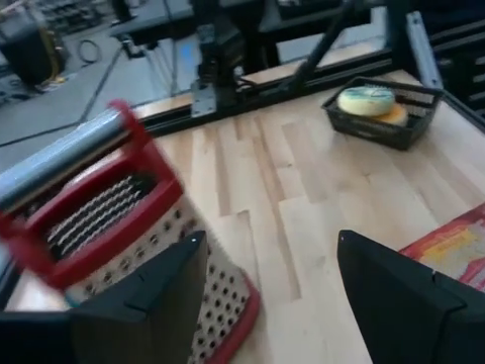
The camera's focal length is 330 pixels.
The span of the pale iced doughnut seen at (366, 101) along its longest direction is 3.1 inches.
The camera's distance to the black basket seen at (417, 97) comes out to 20.3 inches.
